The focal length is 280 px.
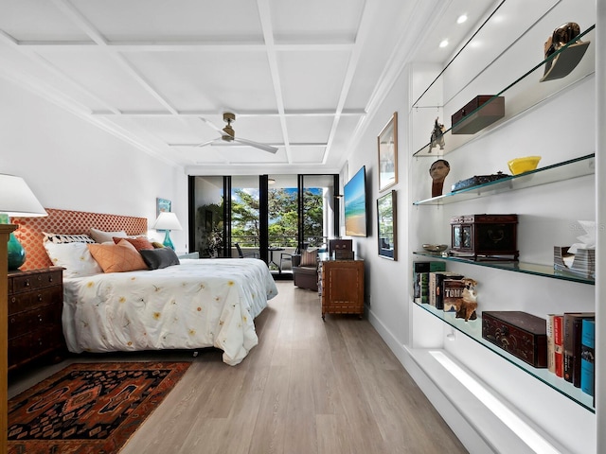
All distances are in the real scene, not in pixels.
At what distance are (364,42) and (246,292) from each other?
241 centimetres

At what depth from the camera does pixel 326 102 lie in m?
3.32

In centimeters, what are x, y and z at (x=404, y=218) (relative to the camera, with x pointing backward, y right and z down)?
(-244, 88, -8)

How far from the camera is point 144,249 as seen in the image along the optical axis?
353 cm

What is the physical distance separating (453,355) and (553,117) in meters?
1.71

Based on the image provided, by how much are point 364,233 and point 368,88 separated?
1794 mm

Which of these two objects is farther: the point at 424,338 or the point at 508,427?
the point at 424,338

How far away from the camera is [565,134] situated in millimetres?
1214

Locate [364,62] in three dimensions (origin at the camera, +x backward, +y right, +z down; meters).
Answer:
(-2.53, 0.54, -1.47)

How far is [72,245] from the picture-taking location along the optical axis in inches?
114

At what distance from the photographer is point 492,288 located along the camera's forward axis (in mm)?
1712

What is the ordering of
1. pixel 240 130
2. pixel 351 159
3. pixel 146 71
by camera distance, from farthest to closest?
pixel 351 159
pixel 240 130
pixel 146 71

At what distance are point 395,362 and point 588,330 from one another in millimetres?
1793

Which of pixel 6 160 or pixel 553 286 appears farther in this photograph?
pixel 6 160

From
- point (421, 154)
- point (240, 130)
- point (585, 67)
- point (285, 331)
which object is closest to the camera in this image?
point (585, 67)

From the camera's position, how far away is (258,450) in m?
1.47

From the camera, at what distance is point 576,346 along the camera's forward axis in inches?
37.5

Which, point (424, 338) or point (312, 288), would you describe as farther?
point (312, 288)

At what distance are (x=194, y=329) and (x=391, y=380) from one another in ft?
5.55

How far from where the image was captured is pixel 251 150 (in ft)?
17.1

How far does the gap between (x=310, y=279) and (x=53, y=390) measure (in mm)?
3902

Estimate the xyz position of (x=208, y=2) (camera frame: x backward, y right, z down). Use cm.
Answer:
(-185, -61, -147)

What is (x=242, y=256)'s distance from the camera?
6.71 meters
